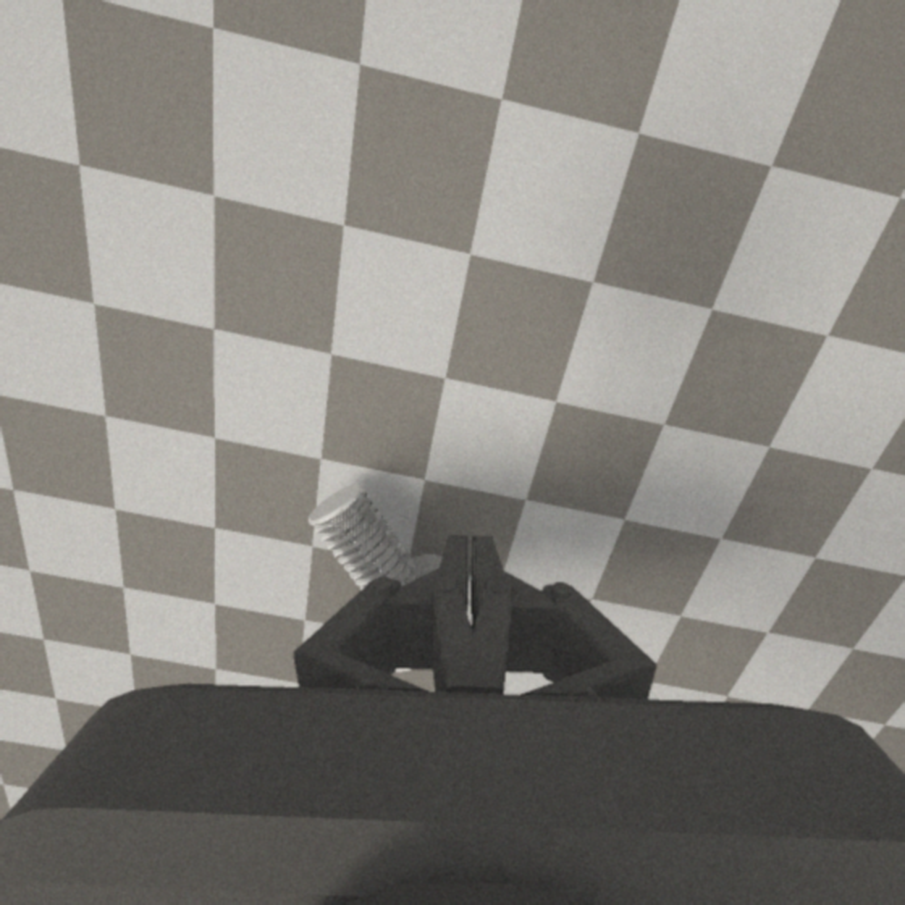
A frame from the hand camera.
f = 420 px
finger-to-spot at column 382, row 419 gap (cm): 6
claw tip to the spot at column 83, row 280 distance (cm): 15
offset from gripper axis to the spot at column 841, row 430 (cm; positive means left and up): (-12, 4)
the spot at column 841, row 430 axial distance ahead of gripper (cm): 3
